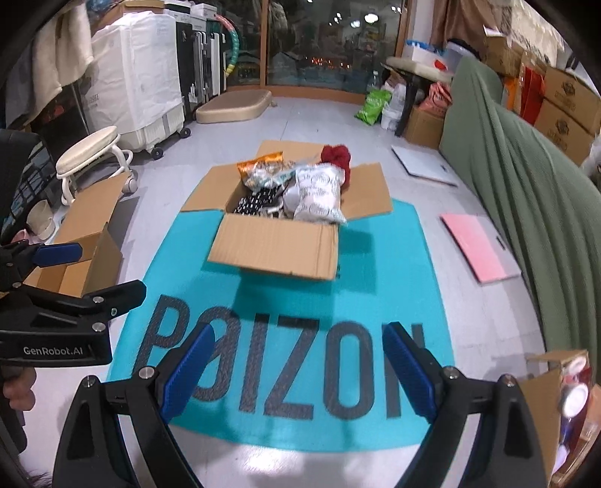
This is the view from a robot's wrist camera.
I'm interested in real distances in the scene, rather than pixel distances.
The estimated distance from the spot at (488,260) to the spot at (416,243) is 244 mm.
Relative to the camera, the spot at (416,243) sits at a depth of 494 mm.
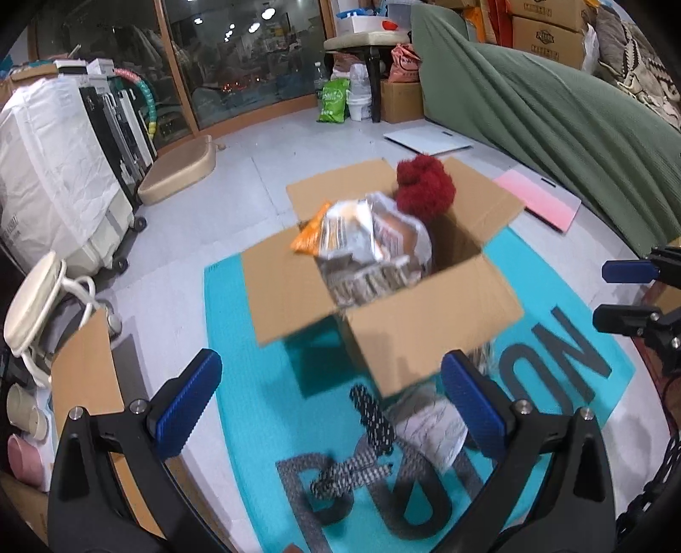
The estimated distance from the spot at (147,235) to the spot at (219,204) is 277 mm.
Relative to the camera, the spot at (168,409) sits at a depth of 62 mm.
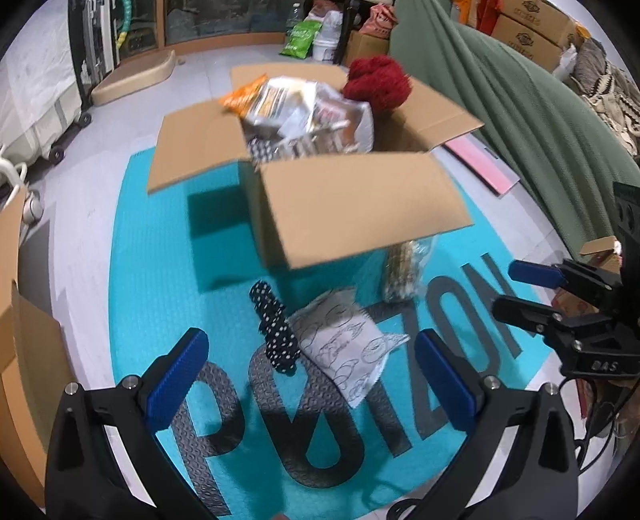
The estimated distance from the spot at (259,372) to the spot at (501,362) is 313 mm.
Relative to the camera, the spot at (259,372) sits at a depth of 212 mm.
